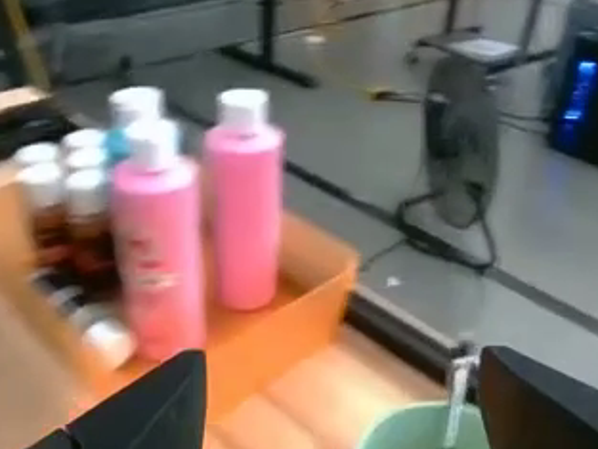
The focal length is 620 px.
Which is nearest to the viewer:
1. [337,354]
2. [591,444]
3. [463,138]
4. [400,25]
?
[591,444]

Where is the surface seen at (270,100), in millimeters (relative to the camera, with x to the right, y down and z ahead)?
(-142, -606, 3088)

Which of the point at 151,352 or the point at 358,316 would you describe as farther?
the point at 358,316

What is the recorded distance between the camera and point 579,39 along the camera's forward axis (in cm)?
260.2

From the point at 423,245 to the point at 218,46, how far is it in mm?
2137

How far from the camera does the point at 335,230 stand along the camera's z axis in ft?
7.014

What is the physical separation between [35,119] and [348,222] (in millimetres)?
1560

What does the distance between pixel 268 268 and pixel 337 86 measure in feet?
9.610

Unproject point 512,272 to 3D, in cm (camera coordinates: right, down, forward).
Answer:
(68.7, 15.6, 198.5)

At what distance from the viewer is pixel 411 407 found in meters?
0.264

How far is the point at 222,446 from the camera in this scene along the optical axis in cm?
36.7

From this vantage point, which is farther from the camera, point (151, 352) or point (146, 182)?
point (151, 352)

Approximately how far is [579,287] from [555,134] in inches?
42.29

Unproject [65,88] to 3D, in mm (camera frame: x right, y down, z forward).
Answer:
(-1138, -658, 3048)

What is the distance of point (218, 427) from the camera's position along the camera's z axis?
0.380 metres

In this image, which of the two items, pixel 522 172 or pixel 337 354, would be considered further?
pixel 522 172

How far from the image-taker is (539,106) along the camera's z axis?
3166 millimetres

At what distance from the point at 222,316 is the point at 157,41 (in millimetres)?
3449

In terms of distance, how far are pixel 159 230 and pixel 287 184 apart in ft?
6.690

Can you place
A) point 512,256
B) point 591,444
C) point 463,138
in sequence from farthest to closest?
point 512,256 → point 463,138 → point 591,444

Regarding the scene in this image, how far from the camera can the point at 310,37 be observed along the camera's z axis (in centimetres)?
398.4

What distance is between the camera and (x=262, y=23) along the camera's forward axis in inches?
132.19

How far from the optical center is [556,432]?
78 millimetres
